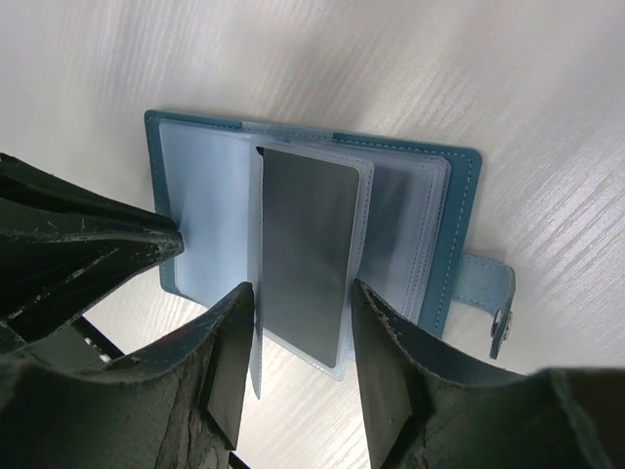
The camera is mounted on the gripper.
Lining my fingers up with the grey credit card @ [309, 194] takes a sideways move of 0.1in to the right.
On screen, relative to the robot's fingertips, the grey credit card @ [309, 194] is higher.
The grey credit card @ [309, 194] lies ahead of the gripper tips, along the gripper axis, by 1.0in.
